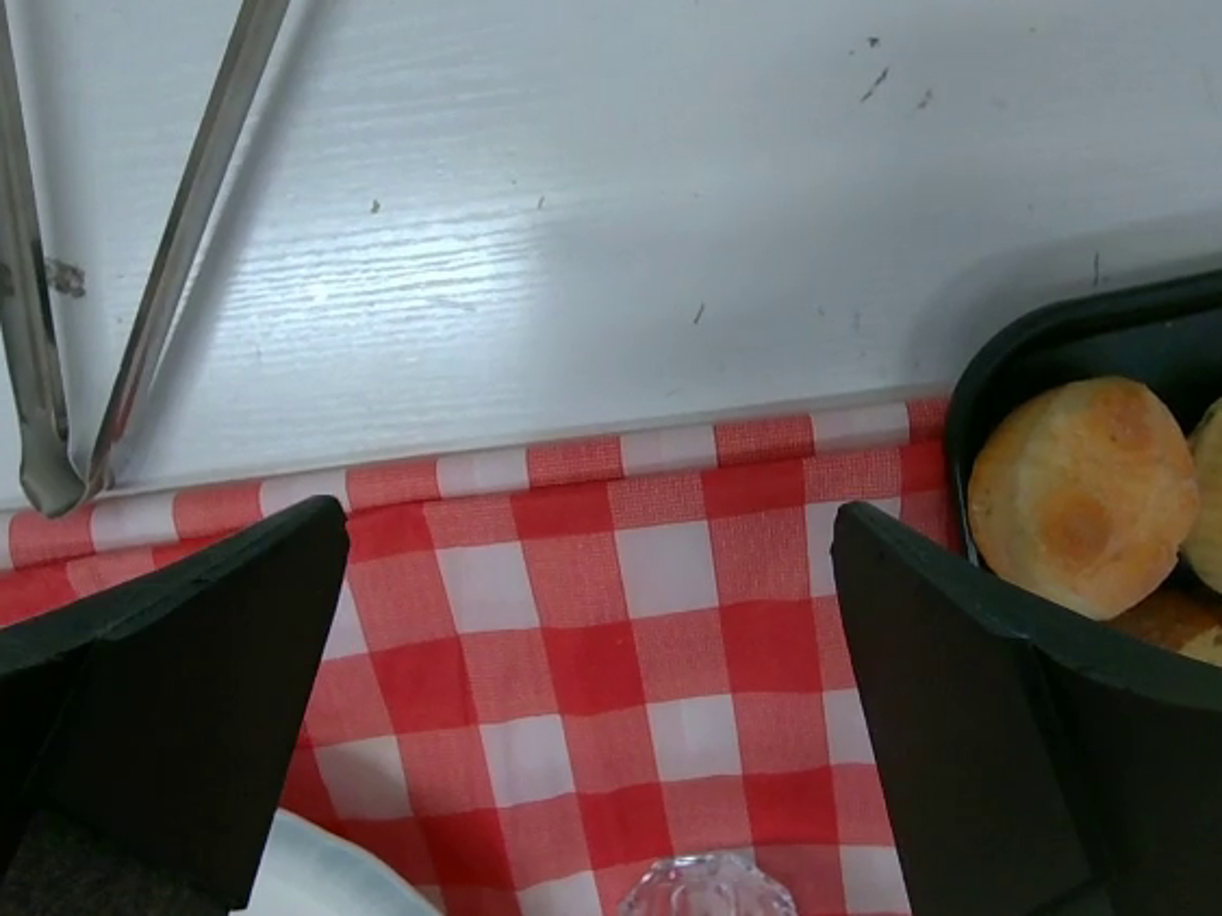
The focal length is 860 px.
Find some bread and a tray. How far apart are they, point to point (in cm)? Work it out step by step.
Bread: pixel (1084, 482), depth ≈ 21.1 cm
Tray: pixel (1194, 335), depth ≈ 24.7 cm
Gap in the image plane ≈ 6.6 cm
Depth gap = 24.7 - 21.1 = 3.6 cm
Straight-line distance = sqrt(gap in the image plane^2 + depth gap^2) = sqrt(6.6^2 + 3.6^2) = 7.5 cm
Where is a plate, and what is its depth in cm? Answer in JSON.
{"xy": [322, 884], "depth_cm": 26.4}
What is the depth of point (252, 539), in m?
0.120
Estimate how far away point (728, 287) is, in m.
0.252
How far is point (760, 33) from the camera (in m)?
0.236
